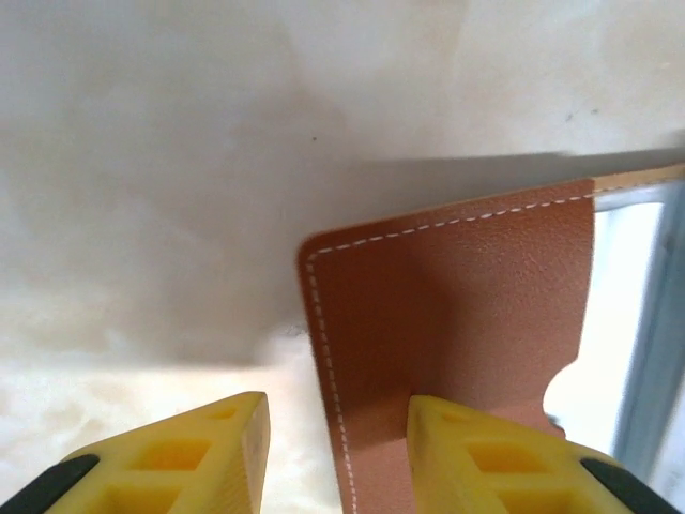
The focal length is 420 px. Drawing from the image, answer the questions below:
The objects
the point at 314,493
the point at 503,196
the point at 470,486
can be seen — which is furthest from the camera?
the point at 314,493

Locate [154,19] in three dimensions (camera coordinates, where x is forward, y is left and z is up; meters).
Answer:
(0.072, 0.031, 0.042)

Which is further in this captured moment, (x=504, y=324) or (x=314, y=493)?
(x=314, y=493)

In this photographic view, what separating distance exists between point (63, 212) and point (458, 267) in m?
0.082

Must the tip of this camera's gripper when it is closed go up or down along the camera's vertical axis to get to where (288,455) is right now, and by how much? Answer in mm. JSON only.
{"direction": "down", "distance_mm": 21}

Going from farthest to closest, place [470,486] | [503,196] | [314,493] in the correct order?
[314,493]
[503,196]
[470,486]

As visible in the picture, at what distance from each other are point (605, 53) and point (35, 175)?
111mm

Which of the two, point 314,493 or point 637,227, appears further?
point 314,493

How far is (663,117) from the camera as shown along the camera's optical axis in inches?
3.13

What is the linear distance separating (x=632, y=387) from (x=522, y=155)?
69 mm

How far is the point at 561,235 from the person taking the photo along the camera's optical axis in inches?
3.29

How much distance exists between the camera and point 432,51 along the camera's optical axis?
0.074 metres

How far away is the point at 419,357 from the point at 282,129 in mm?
55

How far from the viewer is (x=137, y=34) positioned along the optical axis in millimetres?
73

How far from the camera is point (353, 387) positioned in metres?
0.094

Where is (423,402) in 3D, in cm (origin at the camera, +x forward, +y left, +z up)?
(8.4, -1.8, -2.8)

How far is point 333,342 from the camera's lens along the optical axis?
0.292ft

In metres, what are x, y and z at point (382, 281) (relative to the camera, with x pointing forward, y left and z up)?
(0.085, -0.009, -0.004)

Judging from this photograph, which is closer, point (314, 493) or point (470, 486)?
point (470, 486)

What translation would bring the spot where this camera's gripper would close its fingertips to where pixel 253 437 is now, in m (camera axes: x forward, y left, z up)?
(-0.015, 0.016, 0.001)

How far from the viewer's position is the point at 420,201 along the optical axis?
3.41 inches

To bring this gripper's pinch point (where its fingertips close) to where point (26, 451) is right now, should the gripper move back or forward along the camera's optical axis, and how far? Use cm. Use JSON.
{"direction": "forward", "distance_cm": 2.4}

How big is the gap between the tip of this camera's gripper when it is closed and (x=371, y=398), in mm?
8

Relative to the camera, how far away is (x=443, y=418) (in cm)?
7.8

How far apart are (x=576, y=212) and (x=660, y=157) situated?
21 millimetres

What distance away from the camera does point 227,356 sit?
10.3 cm

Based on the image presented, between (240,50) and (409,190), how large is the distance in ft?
0.134
